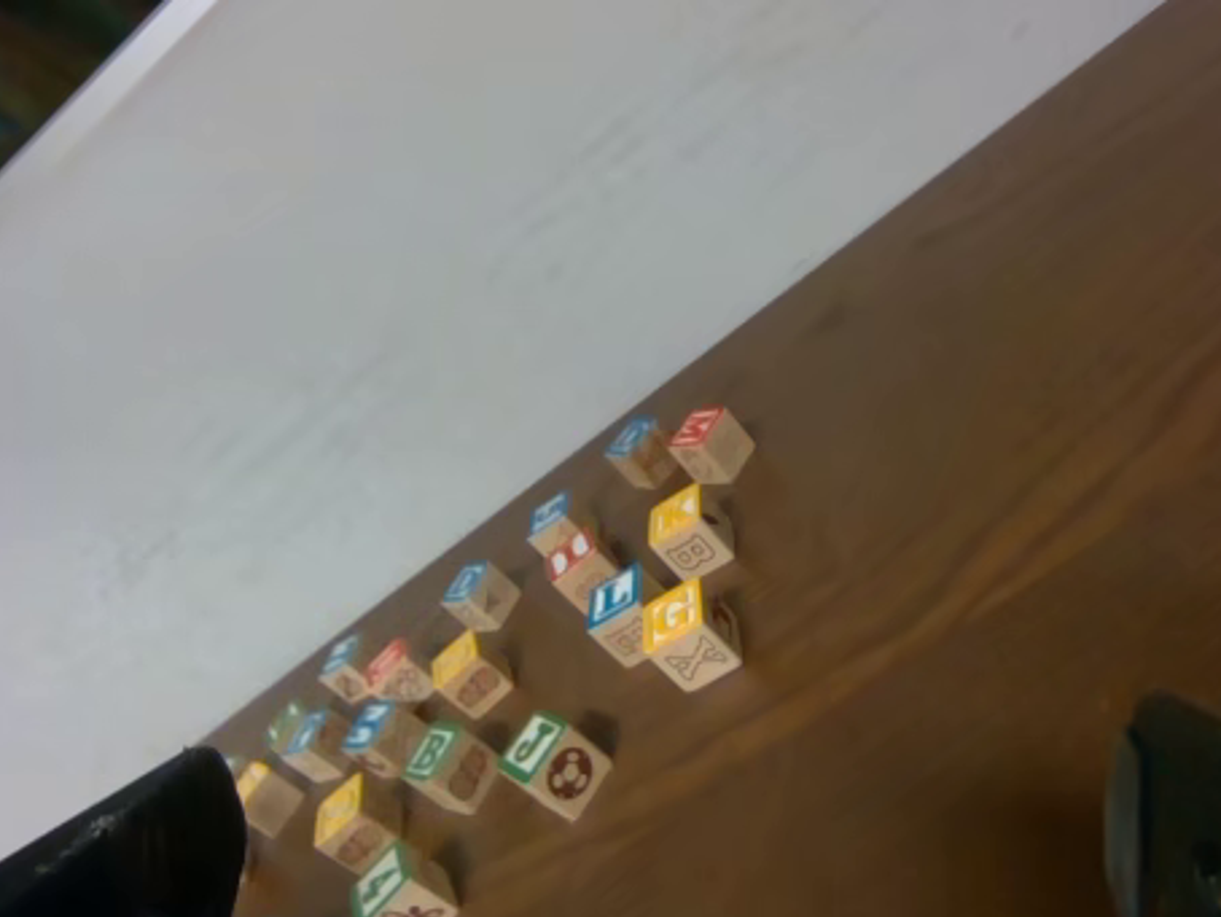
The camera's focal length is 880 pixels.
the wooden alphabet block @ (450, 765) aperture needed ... 3.8 centimeters
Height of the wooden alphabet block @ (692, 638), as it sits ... 3.0 centimeters
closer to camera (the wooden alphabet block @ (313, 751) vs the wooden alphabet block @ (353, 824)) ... The wooden alphabet block @ (353, 824)
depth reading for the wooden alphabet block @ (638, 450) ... 50.7 centimeters
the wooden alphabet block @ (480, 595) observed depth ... 51.5 centimeters
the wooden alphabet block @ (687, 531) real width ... 3.7 centimeters
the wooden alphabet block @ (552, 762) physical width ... 3.9 centimeters
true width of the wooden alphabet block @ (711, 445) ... 3.9 centimeters
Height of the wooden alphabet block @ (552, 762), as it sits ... 2.8 centimeters
